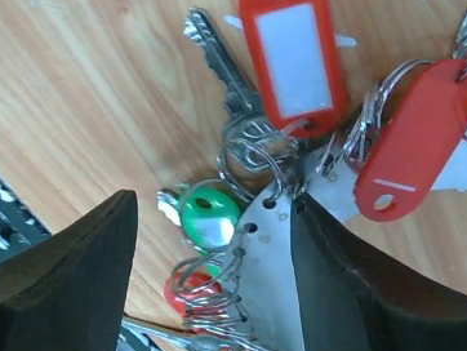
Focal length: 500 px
Q1. Which way across the photo must the white label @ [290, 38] be dragged so that it reaches the red tag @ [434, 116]? Answer right or left.
A1. Right.

Q2. Which direction on screen, down or up, brings the red tag to the white label?
A2. Up.

